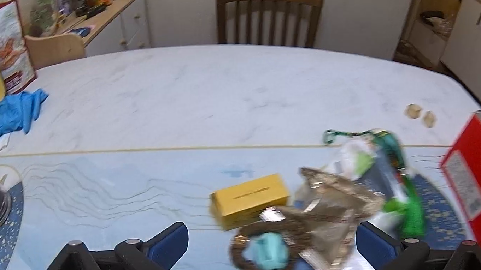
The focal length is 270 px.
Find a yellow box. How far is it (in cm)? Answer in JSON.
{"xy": [250, 197], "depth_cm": 25.2}
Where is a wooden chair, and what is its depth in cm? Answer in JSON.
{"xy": [274, 17], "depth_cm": 102.4}
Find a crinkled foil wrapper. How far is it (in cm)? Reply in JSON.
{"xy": [328, 208], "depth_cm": 24.1}
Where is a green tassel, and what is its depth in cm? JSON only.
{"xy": [410, 213], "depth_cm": 24.3}
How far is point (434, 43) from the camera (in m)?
2.18
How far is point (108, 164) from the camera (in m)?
0.29
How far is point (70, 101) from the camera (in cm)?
37.3
